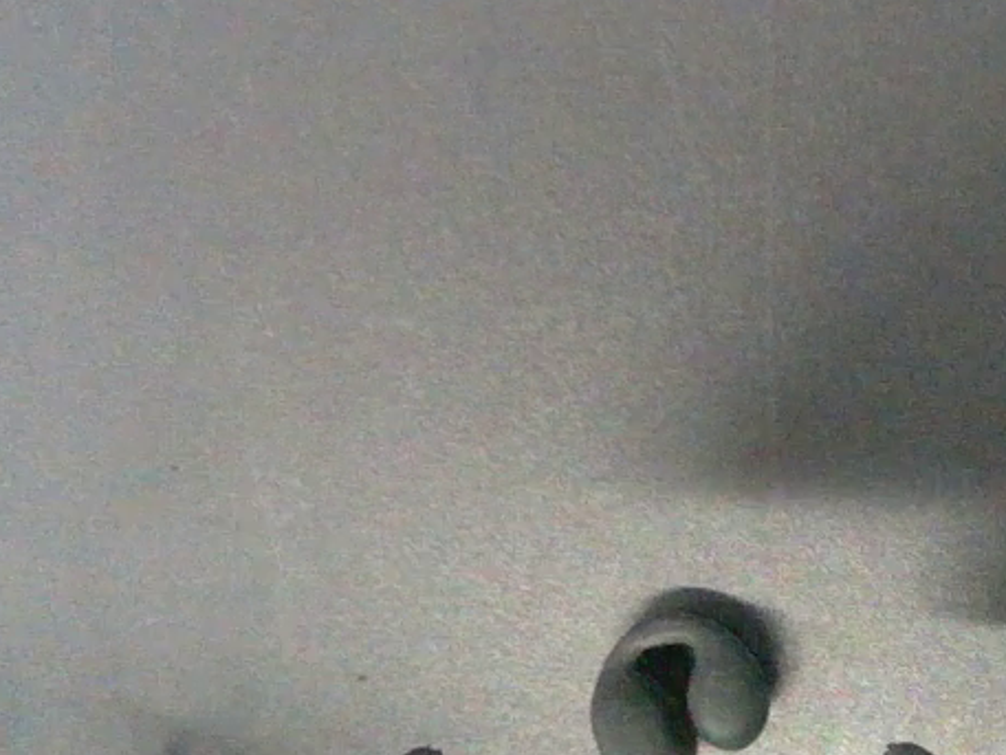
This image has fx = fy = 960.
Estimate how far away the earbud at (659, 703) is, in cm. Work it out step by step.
Real size ≈ 2.7 cm
Edges: (597, 740), (751, 650)
Size in the image = sqrt((751 - 597)^2 + (740 - 650)^2) = 178 px
Depth = focal length * real size / size in the image = 960 * 2.7 / 178 = 14.6 cm
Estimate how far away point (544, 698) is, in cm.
15.7
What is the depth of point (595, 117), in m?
0.16
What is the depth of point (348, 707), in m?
0.17
